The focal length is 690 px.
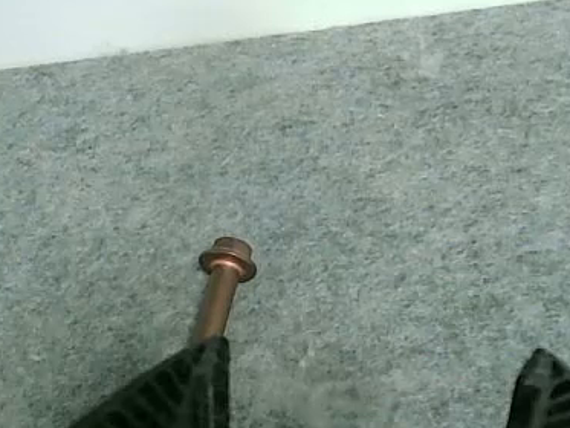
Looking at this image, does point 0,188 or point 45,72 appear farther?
point 45,72

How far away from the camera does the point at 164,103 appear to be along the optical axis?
0.329m

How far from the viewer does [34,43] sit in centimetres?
37.0

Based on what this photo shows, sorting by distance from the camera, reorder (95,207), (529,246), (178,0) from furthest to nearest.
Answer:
1. (178,0)
2. (95,207)
3. (529,246)

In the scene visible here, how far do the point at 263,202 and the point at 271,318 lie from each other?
5.5 cm

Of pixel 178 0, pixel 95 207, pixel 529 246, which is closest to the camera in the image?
pixel 529 246

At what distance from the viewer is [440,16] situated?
1.068ft

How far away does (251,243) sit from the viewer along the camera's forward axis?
259mm

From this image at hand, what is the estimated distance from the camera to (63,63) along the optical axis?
0.373 meters

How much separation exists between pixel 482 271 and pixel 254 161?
0.350ft

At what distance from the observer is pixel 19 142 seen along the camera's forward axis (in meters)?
0.335

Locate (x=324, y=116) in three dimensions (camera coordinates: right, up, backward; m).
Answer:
(0.017, 0.042, -0.298)

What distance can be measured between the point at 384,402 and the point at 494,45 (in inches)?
6.86

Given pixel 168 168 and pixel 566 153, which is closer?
pixel 566 153

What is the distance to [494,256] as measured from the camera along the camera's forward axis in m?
0.233

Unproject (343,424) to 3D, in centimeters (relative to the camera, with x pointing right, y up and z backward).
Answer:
(1.7, -6.3, -20.4)

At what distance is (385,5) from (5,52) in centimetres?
20.7

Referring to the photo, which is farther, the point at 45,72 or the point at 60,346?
the point at 45,72

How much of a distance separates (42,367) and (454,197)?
0.160 metres

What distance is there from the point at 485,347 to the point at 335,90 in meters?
0.141

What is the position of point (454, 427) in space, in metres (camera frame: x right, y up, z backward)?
(0.049, -0.061, -0.197)

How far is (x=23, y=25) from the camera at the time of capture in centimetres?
36.2

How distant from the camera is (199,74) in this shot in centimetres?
33.8
